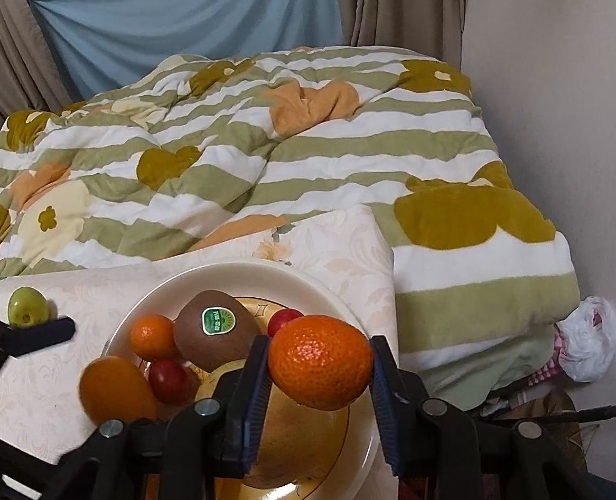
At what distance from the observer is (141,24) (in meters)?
1.012

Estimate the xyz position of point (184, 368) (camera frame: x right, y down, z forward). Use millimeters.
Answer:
(-87, 82, 205)

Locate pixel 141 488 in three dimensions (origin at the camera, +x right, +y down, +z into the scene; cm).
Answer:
(-4.3, 5.9, 5.7)

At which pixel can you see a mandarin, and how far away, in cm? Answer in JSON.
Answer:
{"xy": [319, 360], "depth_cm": 9.9}

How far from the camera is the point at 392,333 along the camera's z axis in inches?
8.17

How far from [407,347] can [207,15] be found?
1.387 metres

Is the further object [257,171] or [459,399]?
[257,171]

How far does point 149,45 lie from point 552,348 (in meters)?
1.697

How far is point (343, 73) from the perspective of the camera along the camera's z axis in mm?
798

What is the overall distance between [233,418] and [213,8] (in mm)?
1448

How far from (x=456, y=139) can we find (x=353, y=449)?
608 mm

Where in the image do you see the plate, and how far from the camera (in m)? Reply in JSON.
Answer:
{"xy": [158, 297], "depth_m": 0.227}

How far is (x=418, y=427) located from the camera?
0.229ft

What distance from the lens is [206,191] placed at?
0.529m

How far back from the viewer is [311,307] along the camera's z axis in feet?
0.699

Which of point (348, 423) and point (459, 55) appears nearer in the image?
point (348, 423)

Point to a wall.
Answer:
[607, 115]

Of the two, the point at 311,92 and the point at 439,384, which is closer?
the point at 439,384

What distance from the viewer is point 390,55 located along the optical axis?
0.863 m

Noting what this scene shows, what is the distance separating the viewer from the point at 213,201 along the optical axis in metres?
0.532

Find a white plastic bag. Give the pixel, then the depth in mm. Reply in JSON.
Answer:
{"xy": [589, 339], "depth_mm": 399}
